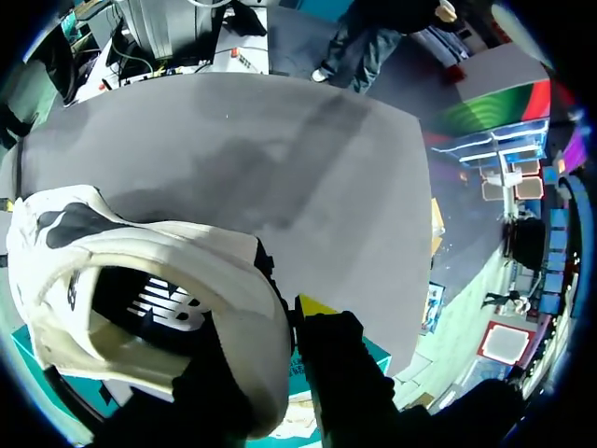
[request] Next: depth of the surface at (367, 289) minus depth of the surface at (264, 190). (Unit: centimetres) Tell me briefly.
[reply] By about 8.3cm.
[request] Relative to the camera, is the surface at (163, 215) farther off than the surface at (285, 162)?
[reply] No
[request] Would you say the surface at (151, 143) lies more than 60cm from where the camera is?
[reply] No
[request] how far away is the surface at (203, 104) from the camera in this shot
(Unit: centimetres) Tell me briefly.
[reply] Maybe 31.2cm.
